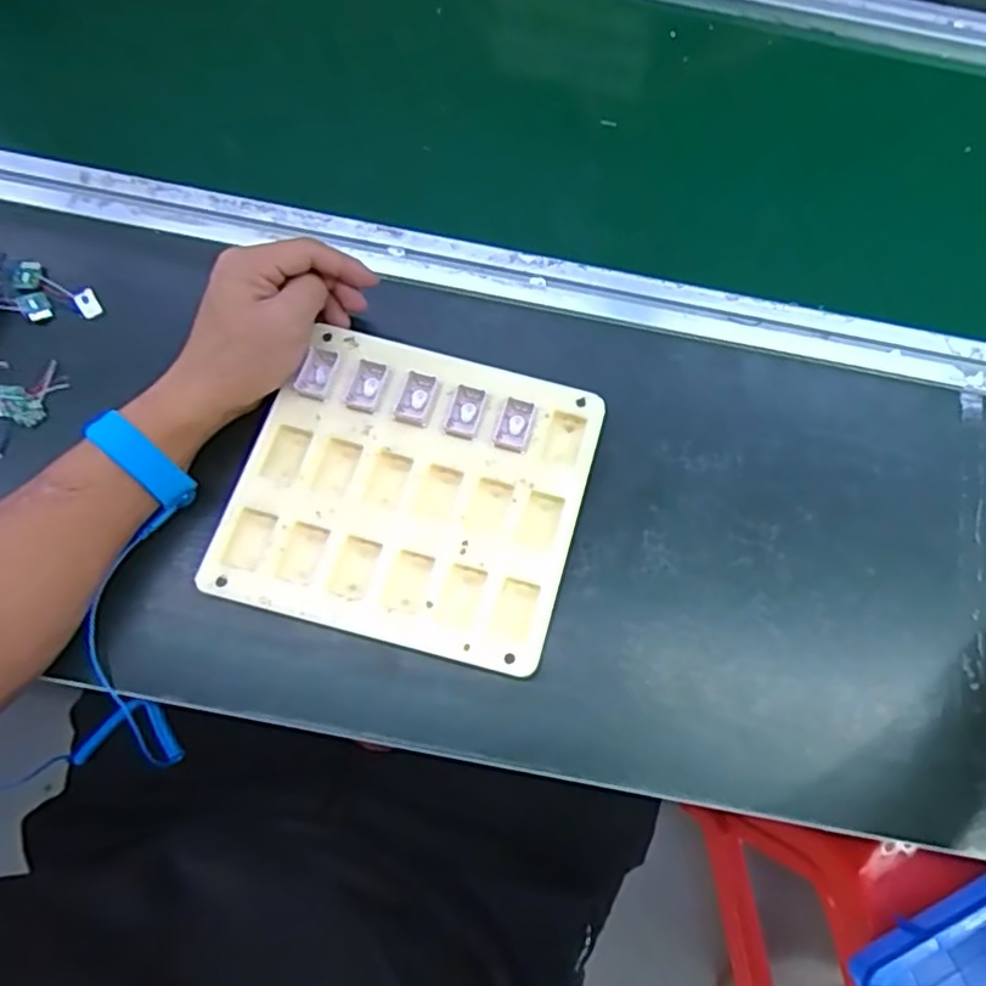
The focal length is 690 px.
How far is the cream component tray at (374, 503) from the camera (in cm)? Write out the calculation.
Edges: (248, 453), (572, 539)
Physical span: about 20.3 cm
Span in the image = sqrt((572 - 248)^2 + (539 - 453)^2) = 335 px
Distance from the camera = focal length * physical span / span in the image = 690 * 20.3 / 335 = 41.8 cm
